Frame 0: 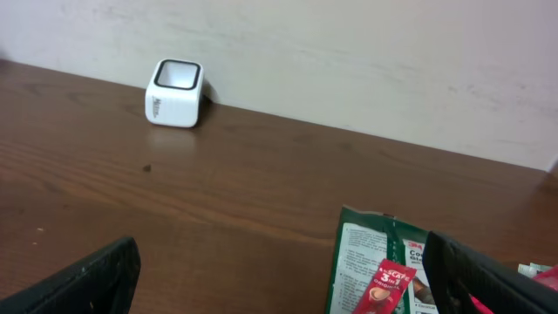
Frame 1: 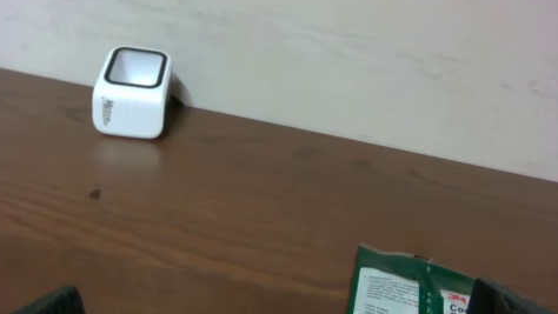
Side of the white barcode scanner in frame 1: left.
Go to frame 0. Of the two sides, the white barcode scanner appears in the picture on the left.
